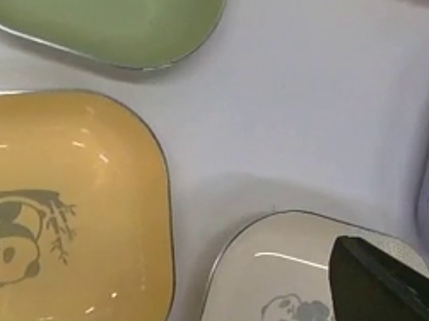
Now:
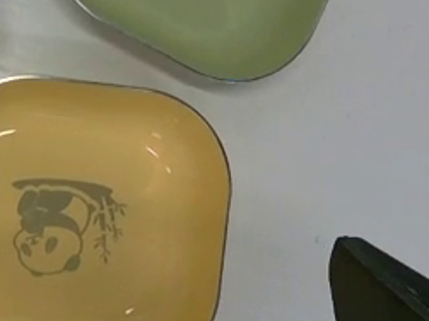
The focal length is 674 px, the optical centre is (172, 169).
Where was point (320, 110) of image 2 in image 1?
[252, 83]
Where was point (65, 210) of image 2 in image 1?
[17, 220]
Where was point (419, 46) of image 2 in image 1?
[342, 6]
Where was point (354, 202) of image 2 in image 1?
[303, 167]
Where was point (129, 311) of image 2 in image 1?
[94, 306]
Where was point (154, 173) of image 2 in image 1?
[96, 170]
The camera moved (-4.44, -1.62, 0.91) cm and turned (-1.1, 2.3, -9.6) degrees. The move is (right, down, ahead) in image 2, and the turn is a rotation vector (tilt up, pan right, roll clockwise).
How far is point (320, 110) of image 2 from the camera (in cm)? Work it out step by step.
Match in image 1: (252, 83)
Lens distortion: small
Without the rotation = (252, 83) rotated by (1.1, -2.3, 9.6) degrees = (239, 83)
Shift in x = 239 − 320 = -81 px
Pixels from centre = 239 − 172 = 67 px
Depth = (focal length × move right − pixels from centre × move ahead) ÷ shift = (674 × (-4.44) − 67 × 0.91) ÷ (-81) = (-2992.56 − 60.97) ÷ (-81) = -3053.53 ÷ (-81) = 37.7 cm
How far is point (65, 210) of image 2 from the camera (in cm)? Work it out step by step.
Match in image 1: (17, 220)
Lens distortion: small
Without the rotation = (17, 220) rotated by (1.1, -2.3, 9.6) degrees = (-17, 178)
Shift in x = -17 − 65 = -82 px
Pixels from centre = -17 − 172 = -189 px
Depth = (focal length × move right − pixels from centre × move ahead) ÷ shift = (674 × (-4.44) − (-189) × 0.91) ÷ (-82) = (-2992.56 − (-171.99)) ÷ (-82) = -2820.57 ÷ (-82) = 34.4 cm
